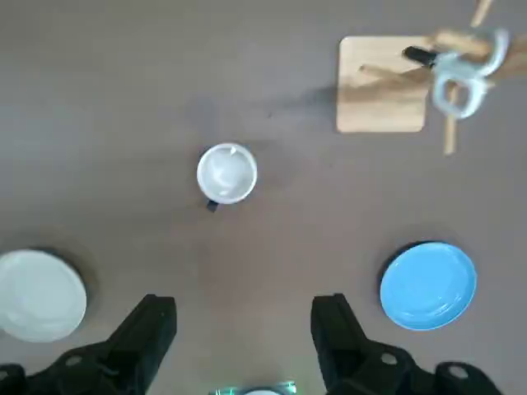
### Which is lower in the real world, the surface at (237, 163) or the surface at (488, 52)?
the surface at (237, 163)

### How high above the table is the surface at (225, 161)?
33 mm

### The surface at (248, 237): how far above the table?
0 mm

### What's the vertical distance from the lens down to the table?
597 mm

